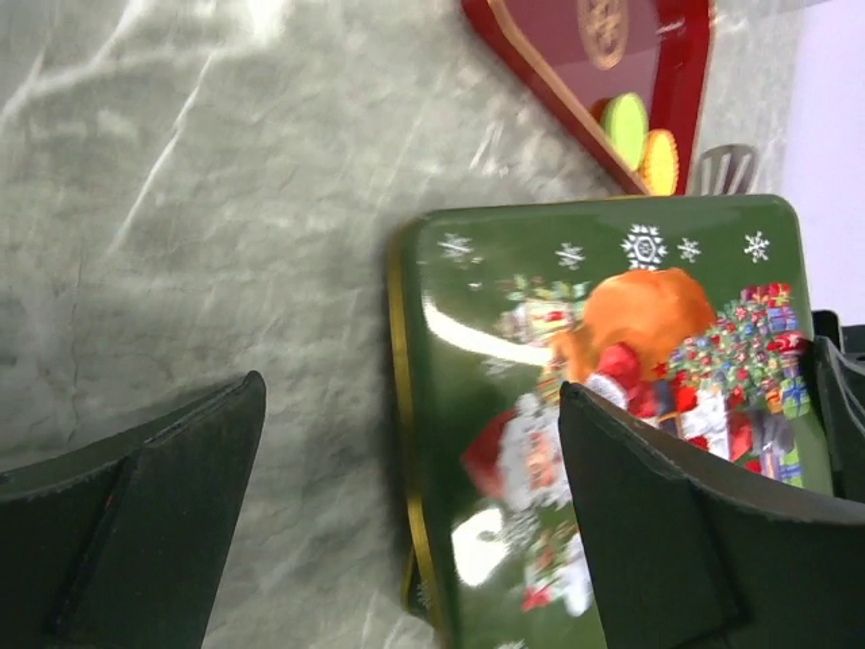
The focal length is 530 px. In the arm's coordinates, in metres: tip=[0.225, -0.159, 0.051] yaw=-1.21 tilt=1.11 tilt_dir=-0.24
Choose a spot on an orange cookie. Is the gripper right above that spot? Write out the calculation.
Orange cookie: pixel (658, 169)
Going straight down, the gripper lands at: (324, 376)
Offset right in the image ≈ 0.237 m
Offset up in the image ≈ 0.108 m
Image right, in the arm's axes = (cos(yaw), sin(yaw)) = (cos(-1.21), sin(-1.21)) = (0.353, -0.936)
Image up, in the arm's axes = (-sin(yaw), cos(yaw)) = (0.936, 0.353)
Move = offset right × image right + offset up × image up = 0.237 × (0.353, -0.936) + 0.108 × (0.936, 0.353) = (0.185, -0.184) m
New position = tip + move = (0.225, -0.159) + (0.185, -0.184) = (0.410, -0.343) m
Distance to move = √(0.185² + (-0.184)²) = 0.261 m
Lined up (within 0.02 m)? 0.261 ≥ 0.02, so no
